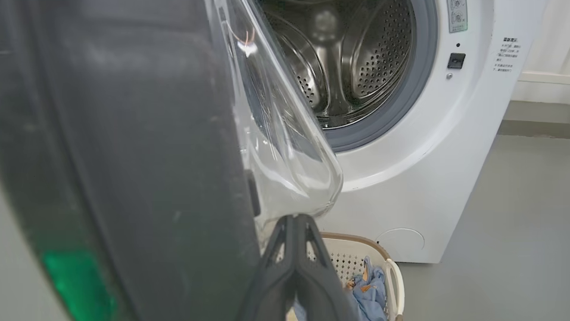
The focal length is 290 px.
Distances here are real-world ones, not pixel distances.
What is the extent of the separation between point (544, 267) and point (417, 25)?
0.637 metres

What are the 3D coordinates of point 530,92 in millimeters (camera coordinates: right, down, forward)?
(1104, -306, 1236)

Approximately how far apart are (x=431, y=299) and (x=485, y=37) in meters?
0.490

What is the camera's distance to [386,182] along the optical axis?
51.7 cm

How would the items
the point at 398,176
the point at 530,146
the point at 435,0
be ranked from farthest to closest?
the point at 530,146 > the point at 398,176 > the point at 435,0

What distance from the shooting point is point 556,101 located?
1238 millimetres

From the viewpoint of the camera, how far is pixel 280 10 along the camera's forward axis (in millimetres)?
675

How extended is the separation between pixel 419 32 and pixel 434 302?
506mm

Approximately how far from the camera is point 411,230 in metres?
0.576

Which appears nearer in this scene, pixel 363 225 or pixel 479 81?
pixel 479 81

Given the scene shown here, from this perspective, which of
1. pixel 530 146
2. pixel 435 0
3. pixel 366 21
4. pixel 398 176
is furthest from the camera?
pixel 530 146

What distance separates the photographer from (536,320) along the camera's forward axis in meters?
0.514

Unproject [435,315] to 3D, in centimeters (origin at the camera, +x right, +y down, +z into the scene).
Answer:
(29.3, 30.3, 53.9)

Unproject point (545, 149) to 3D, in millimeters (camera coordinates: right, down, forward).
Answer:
(989, -43, 1032)

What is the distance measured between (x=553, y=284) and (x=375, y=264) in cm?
42.5

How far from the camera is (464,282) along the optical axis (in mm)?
595

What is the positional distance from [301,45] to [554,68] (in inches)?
46.28

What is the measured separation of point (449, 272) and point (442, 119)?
372 mm

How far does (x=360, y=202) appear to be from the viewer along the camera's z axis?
1.805 feet

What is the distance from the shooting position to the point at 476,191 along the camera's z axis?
83.9 centimetres

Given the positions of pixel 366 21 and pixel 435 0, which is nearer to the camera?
pixel 435 0

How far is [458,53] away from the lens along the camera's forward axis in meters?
0.399

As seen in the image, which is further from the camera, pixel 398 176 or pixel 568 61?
pixel 568 61
